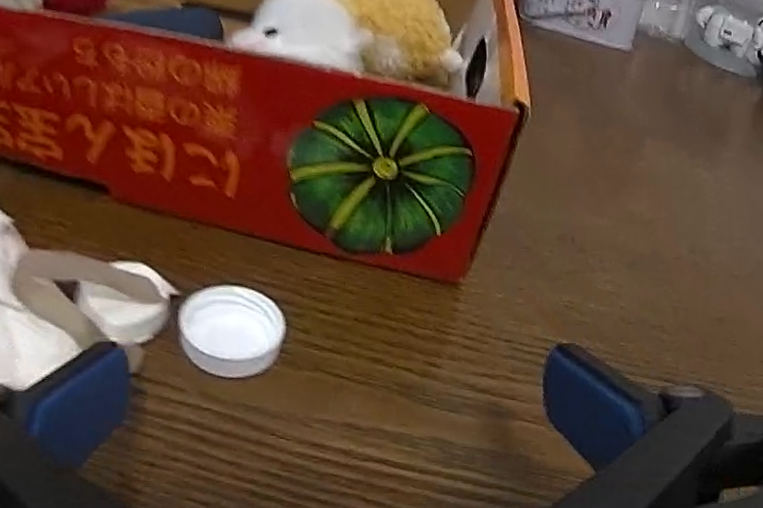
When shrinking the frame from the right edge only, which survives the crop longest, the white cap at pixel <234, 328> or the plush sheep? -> the white cap
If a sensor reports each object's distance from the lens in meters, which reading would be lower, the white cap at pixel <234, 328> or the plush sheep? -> the white cap
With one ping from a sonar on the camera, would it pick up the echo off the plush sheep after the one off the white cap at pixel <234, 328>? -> yes
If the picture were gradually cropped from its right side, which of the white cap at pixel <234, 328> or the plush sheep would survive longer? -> the white cap
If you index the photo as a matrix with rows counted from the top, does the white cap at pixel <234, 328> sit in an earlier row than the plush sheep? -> no
